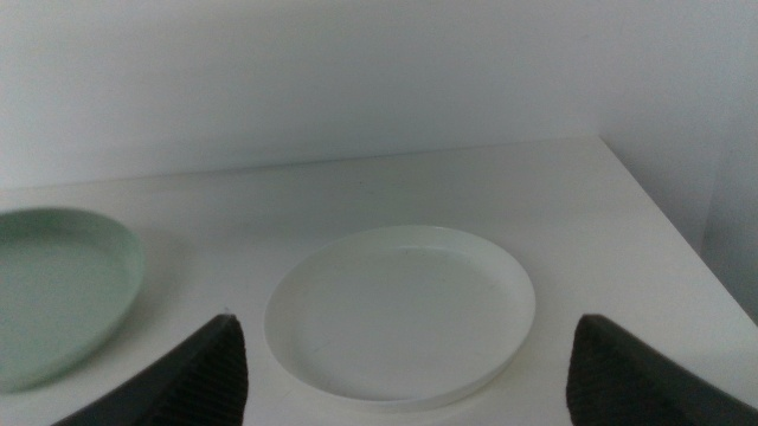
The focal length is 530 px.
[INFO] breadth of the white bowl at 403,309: 18 cm.
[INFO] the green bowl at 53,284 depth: 46 cm.
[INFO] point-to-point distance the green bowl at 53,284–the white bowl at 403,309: 31 cm.
